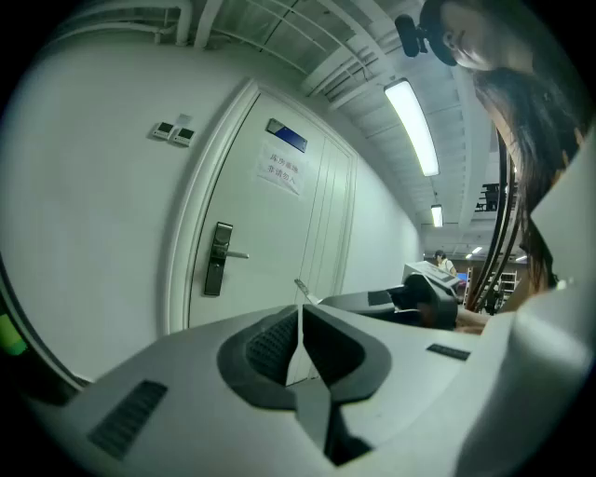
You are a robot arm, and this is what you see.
please estimate depth for the spot at [420, 231]
[meters]
Answer:
approximately 3.02 m
closest to cam between the spot at [411, 152] and the spot at [372, 333]?
Answer:
the spot at [372, 333]
Does the spot at [411, 172] appear deeper in the image than the spot at [229, 169]? Yes or no?
Answer:
yes
please estimate depth for the spot at [205, 283]
[meters]
Answer:
approximately 0.55 m
Find the distance between the spot at [372, 333] and the spot at [358, 178]. [meters]
Answer:
approximately 1.44 m
Say the depth of the spot at [358, 178]. [meters]
Answer:
approximately 1.24 m
For the log: distance between the spot at [205, 283] and the spot at [229, 169] (meters)?
Answer:
approximately 0.55 m
